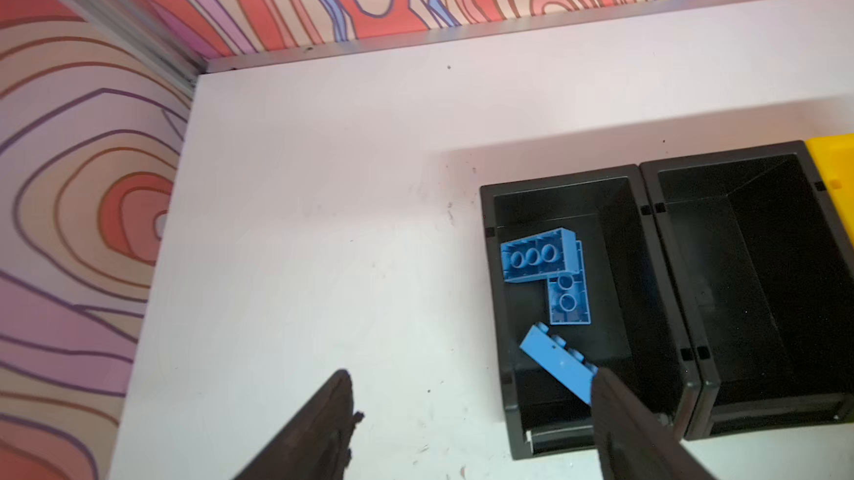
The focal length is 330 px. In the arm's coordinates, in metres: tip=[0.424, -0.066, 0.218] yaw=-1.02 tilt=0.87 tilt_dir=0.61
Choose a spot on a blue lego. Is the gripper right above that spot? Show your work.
Blue lego: pixel (565, 364)
Going straight down, the gripper lands at: (485, 367)
Error right in the picture ≈ 0.061 m
Error up in the picture ≈ 0.002 m
Picture right, in the arm's axes = (cos(yaw), sin(yaw)) = (cos(-1.02), sin(-1.02)) = (0.523, -0.852)
Picture up, in the arm's axes = (-sin(yaw), cos(yaw)) = (0.852, 0.523)
Move = error right * picture right + error up * picture up = 0.061 * (0.523, -0.852) + 0.002 * (0.852, 0.523) = (0.034, -0.051) m
Target = tip + move = (0.424, -0.066) + (0.034, -0.051) = (0.458, -0.117) m
Length of the move = sqrt(0.034^2 + (-0.051)^2) = 0.061 m
Lined up (within 0.02 m)? 0.061 >= 0.02, so no
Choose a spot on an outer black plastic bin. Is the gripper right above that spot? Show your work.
Outer black plastic bin: pixel (800, 354)
Going straight down, the gripper lands at: (485, 367)
Error right in the picture ≈ 0.243 m
Error up in the picture ≈ 0.008 m
Picture right, in the arm's axes = (cos(yaw), sin(yaw)) = (cos(-1.02), sin(-1.02)) = (0.523, -0.852)
Picture up, in the arm's axes = (-sin(yaw), cos(yaw)) = (0.852, 0.523)
Move = error right * picture right + error up * picture up = 0.243 * (0.523, -0.852) + 0.008 * (0.852, 0.523) = (0.134, -0.203) m
Target = tip + move = (0.424, -0.066) + (0.134, -0.203) = (0.558, -0.269) m
Length of the move = sqrt(0.134^2 + (-0.203)^2) = 0.243 m
Lined up (within 0.02 m)? 0.243 >= 0.02, so no
